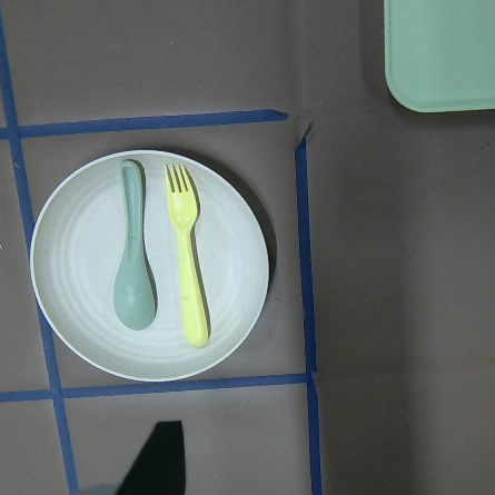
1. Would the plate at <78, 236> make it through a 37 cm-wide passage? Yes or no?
Yes.
